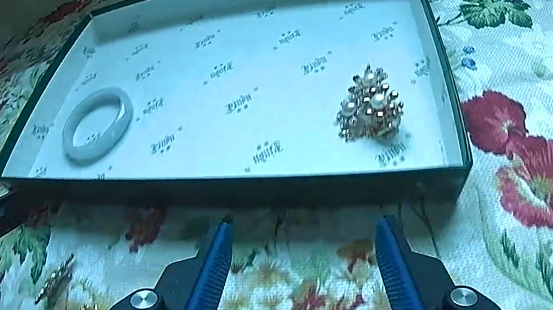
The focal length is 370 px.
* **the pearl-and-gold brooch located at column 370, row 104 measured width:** 0.04 metres
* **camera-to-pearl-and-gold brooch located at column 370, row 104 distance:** 0.20 metres
